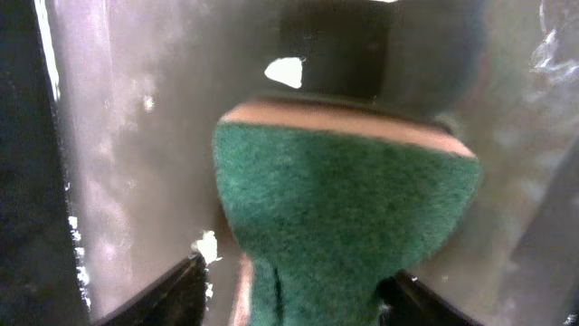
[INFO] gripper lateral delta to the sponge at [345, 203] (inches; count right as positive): +0.6
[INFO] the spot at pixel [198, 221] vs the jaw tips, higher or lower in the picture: higher
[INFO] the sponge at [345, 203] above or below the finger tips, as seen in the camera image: above
